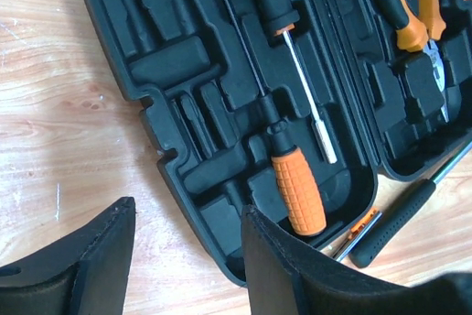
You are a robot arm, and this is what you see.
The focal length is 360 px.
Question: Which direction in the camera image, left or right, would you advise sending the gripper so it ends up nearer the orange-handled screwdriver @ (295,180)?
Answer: right

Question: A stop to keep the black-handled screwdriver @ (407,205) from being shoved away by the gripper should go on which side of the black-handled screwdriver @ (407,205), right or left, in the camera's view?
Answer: right

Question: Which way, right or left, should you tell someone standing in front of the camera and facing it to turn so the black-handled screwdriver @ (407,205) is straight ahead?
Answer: left

